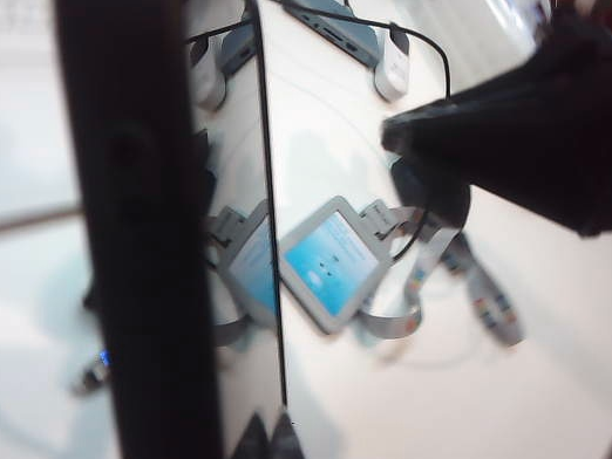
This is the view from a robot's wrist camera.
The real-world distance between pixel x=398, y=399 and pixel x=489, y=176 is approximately 190 millimeters.
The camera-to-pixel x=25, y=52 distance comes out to 274 millimeters.
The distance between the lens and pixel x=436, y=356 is 392 millimeters.
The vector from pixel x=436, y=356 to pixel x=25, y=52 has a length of 326 millimeters.
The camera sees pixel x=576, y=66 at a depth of 197 millimeters.
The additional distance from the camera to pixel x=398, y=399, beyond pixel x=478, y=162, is 141 millimeters.
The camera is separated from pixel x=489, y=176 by 203 millimeters.
